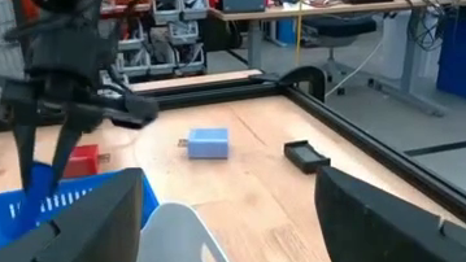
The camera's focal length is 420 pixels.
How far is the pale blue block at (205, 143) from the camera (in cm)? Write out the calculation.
Real span: about 5.5 cm
Edges: (187, 143), (229, 143)
Span in pixels = 229 - 187 = 42 px
Distance from the camera = focal length * real span / span in pixels = 420 * 5.5 / 42 = 55.0 cm
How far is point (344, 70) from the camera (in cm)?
335.7
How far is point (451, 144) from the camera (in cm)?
231.6
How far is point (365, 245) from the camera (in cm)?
8.0
